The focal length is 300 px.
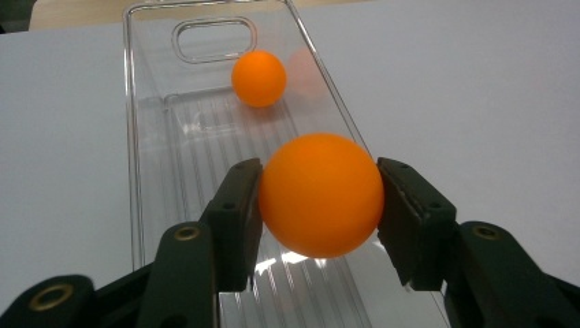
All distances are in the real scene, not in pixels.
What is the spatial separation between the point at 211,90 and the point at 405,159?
0.16 metres

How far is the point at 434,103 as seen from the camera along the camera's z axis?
0.831ft

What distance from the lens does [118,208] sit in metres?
0.18

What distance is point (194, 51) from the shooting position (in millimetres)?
255

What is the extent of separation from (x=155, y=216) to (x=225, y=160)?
5.6cm

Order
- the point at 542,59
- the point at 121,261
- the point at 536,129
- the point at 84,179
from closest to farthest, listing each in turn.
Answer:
the point at 121,261
the point at 84,179
the point at 536,129
the point at 542,59

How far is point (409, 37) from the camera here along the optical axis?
298mm

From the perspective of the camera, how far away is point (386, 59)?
10.89 inches

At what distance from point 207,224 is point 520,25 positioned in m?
0.42

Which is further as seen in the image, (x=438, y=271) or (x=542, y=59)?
(x=542, y=59)

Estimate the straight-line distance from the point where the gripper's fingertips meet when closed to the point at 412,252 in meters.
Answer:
0.05

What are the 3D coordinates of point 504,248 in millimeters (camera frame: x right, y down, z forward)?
(44, 17, 60)

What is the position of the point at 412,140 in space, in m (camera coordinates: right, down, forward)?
(0.096, -0.018, 0.229)

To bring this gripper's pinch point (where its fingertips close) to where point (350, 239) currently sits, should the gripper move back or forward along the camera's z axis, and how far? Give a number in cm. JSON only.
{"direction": "back", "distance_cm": 3.4}

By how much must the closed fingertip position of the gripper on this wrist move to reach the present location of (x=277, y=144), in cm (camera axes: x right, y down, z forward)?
(-1.9, -2.1, 10.3)

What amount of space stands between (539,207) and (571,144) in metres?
0.08

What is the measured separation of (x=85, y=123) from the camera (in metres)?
0.21

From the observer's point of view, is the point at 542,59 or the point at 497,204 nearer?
the point at 497,204

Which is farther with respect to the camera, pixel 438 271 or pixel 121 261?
pixel 121 261

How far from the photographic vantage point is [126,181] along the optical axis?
19.1cm

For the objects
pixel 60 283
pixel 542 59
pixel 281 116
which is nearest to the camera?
pixel 60 283

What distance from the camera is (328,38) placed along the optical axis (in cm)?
28.3

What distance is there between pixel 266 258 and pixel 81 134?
155mm

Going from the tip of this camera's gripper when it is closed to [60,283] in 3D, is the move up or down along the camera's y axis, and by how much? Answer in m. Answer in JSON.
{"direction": "down", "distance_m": 0.016}

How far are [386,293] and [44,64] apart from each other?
0.988 ft

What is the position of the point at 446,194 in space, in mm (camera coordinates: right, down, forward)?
(111, 22, 207)

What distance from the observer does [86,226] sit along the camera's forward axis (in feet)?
0.57
